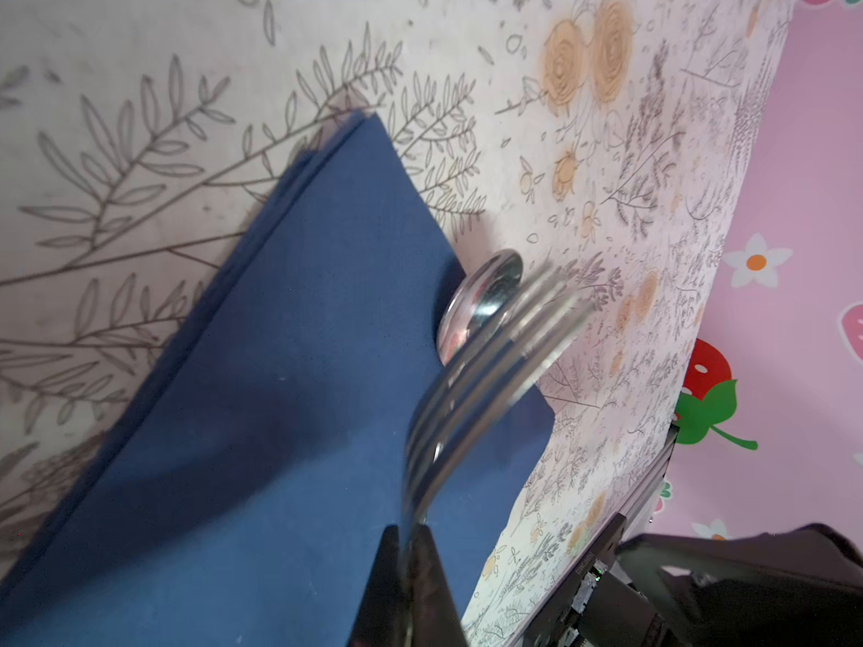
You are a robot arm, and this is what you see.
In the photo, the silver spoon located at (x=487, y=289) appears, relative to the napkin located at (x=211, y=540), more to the right.
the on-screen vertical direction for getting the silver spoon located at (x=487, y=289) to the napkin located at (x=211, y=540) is down
